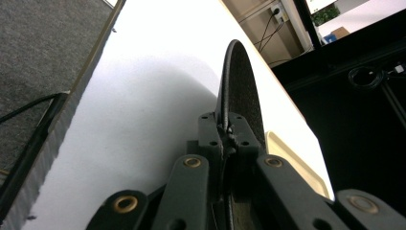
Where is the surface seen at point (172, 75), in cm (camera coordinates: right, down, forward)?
(-2.9, -3.7, 19.1)

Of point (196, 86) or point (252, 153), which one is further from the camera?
point (196, 86)

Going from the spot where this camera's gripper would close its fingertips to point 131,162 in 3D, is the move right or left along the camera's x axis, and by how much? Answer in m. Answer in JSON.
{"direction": "left", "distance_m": 0.053}

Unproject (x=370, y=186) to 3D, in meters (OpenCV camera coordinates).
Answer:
(0.899, 0.383, 1.110)

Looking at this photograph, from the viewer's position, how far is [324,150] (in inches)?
50.23

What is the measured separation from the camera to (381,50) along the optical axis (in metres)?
1.00

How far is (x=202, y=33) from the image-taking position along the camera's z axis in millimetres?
281

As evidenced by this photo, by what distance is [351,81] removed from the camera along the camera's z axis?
1.10 meters

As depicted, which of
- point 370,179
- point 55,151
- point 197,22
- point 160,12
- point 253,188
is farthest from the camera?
point 370,179

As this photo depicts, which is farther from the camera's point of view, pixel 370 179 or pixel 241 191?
pixel 370 179

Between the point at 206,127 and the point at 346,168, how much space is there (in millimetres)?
1402

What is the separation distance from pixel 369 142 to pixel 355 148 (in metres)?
0.07

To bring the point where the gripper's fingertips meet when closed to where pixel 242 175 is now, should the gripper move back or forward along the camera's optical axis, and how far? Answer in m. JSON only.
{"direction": "back", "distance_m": 0.032}

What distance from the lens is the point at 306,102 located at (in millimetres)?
1402

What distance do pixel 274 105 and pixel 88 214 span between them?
0.39 metres

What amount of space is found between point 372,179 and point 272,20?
1.04m

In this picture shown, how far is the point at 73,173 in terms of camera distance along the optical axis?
9.8cm

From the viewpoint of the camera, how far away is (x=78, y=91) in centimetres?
12.1

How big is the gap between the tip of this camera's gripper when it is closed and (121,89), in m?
0.07

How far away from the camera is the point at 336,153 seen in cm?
123.9

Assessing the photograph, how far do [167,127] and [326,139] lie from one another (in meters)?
1.39

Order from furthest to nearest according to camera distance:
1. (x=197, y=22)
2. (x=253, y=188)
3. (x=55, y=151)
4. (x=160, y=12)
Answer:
(x=197, y=22) > (x=160, y=12) > (x=55, y=151) > (x=253, y=188)

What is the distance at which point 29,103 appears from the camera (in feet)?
1.93

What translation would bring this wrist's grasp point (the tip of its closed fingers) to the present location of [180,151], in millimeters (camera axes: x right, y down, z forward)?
(-28, 22, 54)

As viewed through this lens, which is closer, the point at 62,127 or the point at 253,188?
the point at 253,188

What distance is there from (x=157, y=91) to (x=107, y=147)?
6.5cm

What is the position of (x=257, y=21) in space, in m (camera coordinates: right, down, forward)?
(0.323, -0.550, 1.216)
